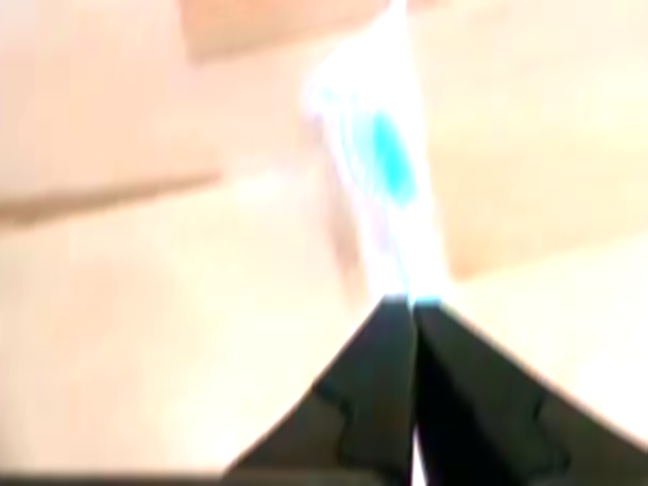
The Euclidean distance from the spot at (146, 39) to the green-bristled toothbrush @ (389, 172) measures 66 mm.
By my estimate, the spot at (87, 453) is 217 mm from the camera.
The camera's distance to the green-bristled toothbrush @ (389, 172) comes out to 172 mm.
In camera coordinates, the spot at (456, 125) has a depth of 183 mm.
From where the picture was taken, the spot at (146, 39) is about 149 mm away.
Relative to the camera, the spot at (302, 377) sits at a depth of 223 mm.
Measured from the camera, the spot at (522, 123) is 188 mm away.
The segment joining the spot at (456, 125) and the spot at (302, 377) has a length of 95 mm.
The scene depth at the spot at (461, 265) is 212 mm.
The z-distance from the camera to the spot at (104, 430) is 213 mm.
